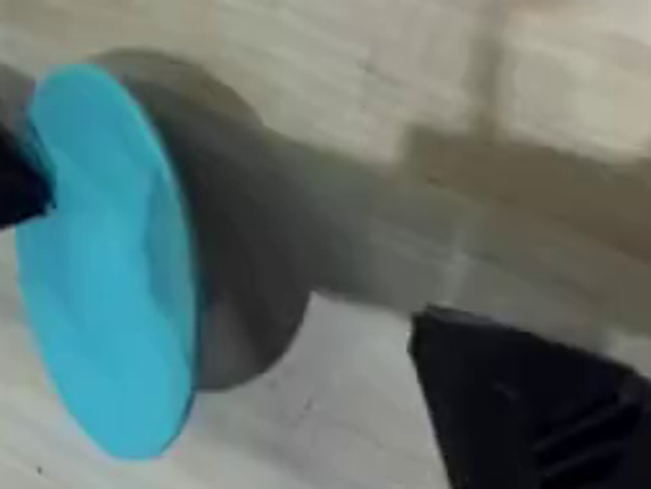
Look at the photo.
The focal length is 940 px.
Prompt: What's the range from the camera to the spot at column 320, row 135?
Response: 24.7 centimeters

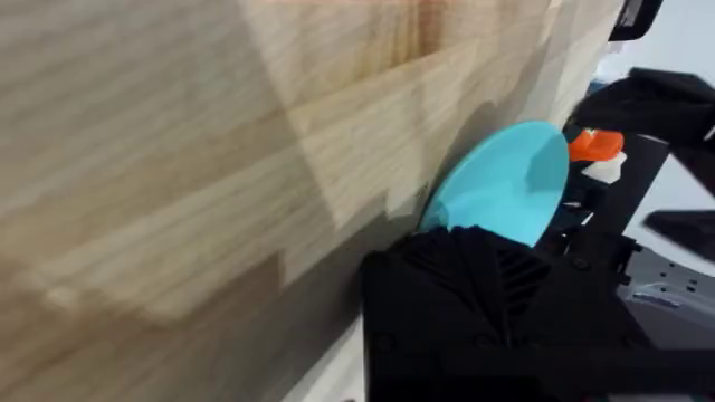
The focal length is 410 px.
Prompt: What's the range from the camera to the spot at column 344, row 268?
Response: 13.5 centimeters

